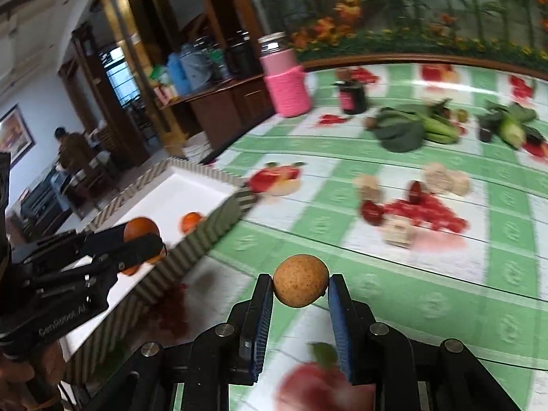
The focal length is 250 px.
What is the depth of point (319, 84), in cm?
58.1
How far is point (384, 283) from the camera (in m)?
0.186
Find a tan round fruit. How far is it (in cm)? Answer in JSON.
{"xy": [301, 277], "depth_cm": 11.1}
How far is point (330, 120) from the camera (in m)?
0.442
